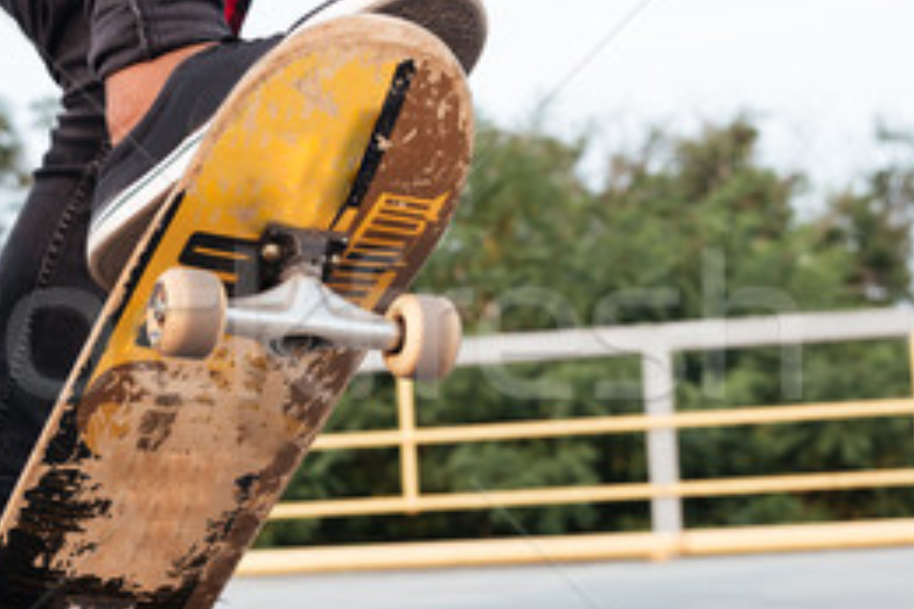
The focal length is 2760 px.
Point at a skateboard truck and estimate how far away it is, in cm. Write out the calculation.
Pixel: (302, 313)
Edges: (152, 295), (460, 330)
Size in pixels = sqrt((460 - 152)^2 + (330 - 295)^2) = 310 px
Physical size: about 20.0 cm
Depth = focal length * physical size / size in pixels = 2760 * 20.0 / 310 = 178.1 cm
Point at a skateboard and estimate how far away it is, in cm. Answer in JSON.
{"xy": [218, 379], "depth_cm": 198.9}
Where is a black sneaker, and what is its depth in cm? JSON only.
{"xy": [222, 75], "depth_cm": 174.5}
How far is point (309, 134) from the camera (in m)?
1.794
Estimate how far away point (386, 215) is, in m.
1.874
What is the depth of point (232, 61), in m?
1.746
